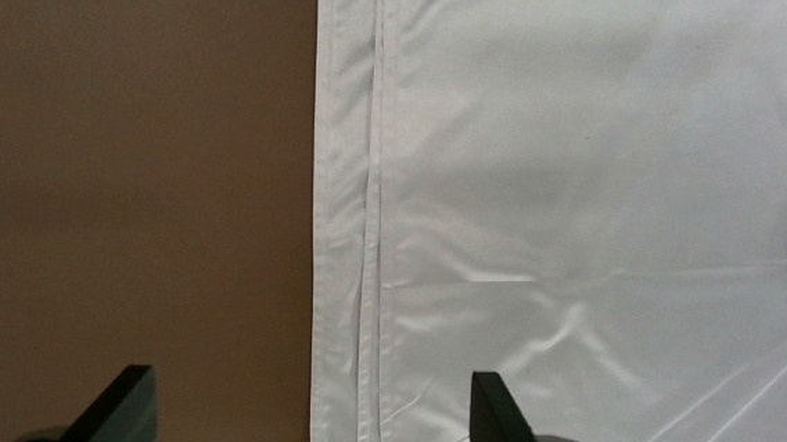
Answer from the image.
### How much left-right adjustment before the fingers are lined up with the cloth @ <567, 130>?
right 18.0 cm

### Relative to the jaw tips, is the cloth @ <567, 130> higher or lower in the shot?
higher

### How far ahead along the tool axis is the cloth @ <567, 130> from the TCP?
~25.9 cm

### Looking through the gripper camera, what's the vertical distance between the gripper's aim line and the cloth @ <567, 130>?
up 8.8 cm

